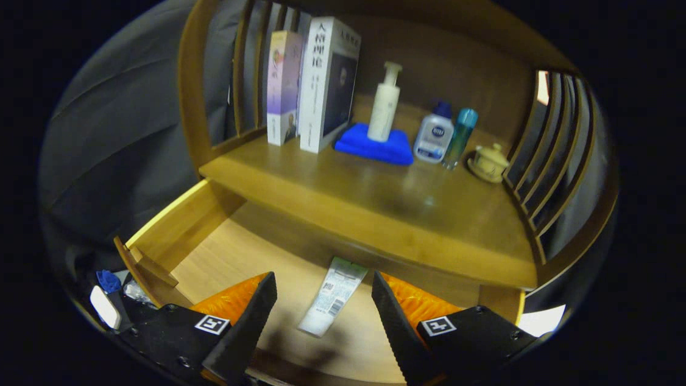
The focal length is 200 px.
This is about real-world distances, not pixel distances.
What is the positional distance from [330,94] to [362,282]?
33.6cm

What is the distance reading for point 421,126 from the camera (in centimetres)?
33.5

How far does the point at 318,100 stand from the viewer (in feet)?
0.916

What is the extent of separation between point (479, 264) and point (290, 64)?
416 millimetres

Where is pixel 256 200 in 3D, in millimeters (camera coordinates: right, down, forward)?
(-104, 10, 226)

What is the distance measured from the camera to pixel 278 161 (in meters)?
0.302

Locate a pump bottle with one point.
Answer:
(384,102)

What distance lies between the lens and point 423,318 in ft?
0.252

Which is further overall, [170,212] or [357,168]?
[357,168]

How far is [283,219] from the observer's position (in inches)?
13.30

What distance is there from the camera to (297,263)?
27.2 centimetres

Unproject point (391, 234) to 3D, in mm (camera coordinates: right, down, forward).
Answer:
(53, 51, 208)

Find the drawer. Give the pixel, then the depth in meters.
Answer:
(221, 256), 0.250 meters

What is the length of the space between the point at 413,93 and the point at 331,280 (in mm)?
456

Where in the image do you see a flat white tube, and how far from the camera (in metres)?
(332,296), 0.218 metres

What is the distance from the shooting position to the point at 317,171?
0.294 m

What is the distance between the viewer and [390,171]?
0.323m

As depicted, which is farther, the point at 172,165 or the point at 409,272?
the point at 172,165

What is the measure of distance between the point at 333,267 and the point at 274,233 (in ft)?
0.389

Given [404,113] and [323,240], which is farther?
[404,113]

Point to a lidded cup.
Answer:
[488,162]

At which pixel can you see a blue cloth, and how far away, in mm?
[375,145], 343 mm
